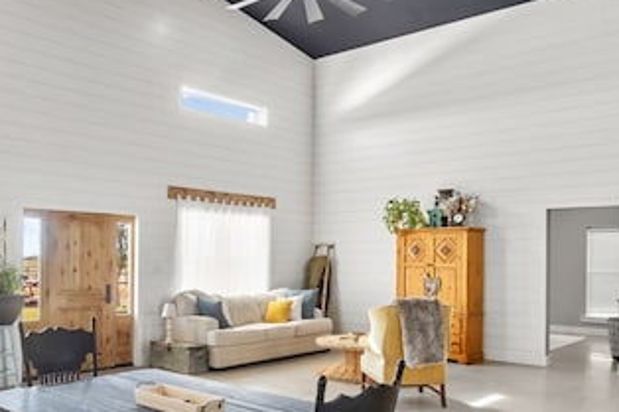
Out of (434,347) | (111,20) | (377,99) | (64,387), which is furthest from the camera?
(377,99)

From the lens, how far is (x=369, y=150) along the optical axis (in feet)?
30.2

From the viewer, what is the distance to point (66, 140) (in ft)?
22.3

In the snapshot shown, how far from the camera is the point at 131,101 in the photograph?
7.42m

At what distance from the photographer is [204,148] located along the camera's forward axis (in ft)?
27.0

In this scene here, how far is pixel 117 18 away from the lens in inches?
289

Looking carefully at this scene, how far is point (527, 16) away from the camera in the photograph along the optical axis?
7849mm

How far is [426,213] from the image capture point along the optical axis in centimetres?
841

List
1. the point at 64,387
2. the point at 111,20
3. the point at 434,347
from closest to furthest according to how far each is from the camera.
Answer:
the point at 64,387, the point at 434,347, the point at 111,20

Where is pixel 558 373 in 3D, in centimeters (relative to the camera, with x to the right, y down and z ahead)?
(280, 189, 718)

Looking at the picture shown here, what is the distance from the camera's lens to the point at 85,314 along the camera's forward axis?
704cm

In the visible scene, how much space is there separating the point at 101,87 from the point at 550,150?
5243 mm

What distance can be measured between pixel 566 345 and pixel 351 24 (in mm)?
5532

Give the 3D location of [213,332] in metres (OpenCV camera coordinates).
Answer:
(-1.10, 1.46, 7.26)

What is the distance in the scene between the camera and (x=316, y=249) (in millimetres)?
9696

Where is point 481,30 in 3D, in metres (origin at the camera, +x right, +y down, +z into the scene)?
(2.15, -2.18, 8.17)

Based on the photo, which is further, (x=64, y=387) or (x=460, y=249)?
(x=460, y=249)

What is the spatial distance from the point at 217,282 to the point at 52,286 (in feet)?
7.24

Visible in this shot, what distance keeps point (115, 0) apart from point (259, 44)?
2249 mm

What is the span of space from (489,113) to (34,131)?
5.34 m

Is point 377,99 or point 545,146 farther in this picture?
point 377,99

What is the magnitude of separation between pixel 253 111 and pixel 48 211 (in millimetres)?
3328
